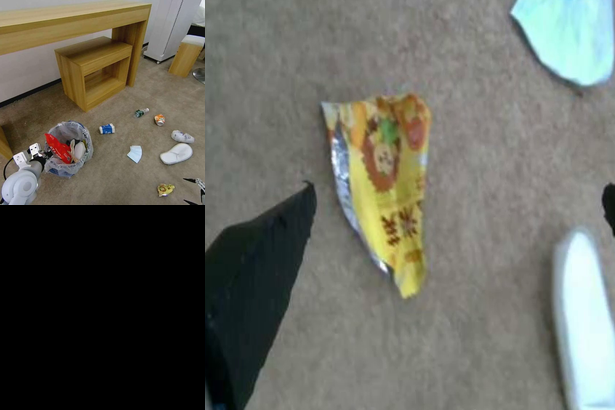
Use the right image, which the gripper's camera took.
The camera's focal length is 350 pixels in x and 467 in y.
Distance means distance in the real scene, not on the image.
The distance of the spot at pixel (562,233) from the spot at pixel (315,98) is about 256 millimeters.
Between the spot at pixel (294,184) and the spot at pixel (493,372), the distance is 193 millimeters.
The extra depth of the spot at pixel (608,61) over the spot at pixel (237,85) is 147 millimeters.
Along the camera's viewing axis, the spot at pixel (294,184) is 243 millimeters out.
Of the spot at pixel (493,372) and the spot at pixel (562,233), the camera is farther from the spot at pixel (562,233).
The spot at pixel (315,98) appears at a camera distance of 259 millimeters.
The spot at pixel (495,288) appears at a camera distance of 306 millimeters.
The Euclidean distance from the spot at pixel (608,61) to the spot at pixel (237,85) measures 375 millimeters.
